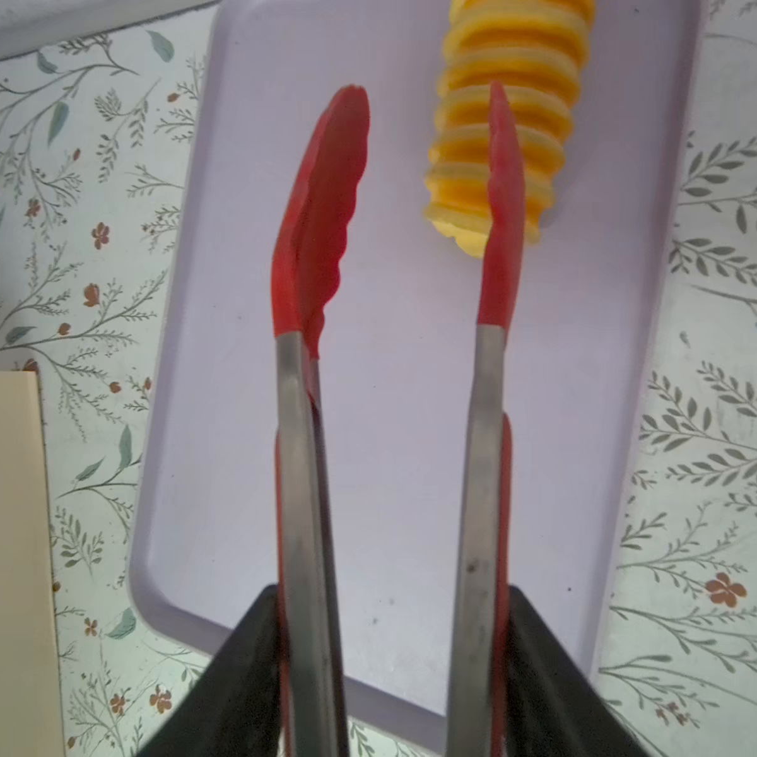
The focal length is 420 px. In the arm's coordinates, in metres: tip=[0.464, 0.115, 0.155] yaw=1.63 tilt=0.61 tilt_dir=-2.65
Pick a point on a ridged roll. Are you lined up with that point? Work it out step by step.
Ridged roll: at (531, 98)
Spot straight below the gripper: (460, 492)
Offset right in the image: about 0.038 m
Offset up in the image: about 0.164 m
Image right, in the arm's axes = (cos(yaw), sin(yaw)) = (cos(1.63), sin(1.63)) = (-0.059, 0.998)
Image up, in the arm's axes = (-sin(yaw), cos(yaw)) = (-0.998, -0.059)
Move = offset right * image right + offset up * image up = 0.038 * (-0.059, 0.998) + 0.164 * (-0.998, -0.059) = (-0.166, 0.028) m
Target = tip + move = (0.464, 0.115) + (-0.166, 0.028) = (0.298, 0.143) m
Length of the move = sqrt((-0.166)^2 + 0.028^2) = 0.168 m
Lined up (within 0.02 m)? 0.168 >= 0.02, so no
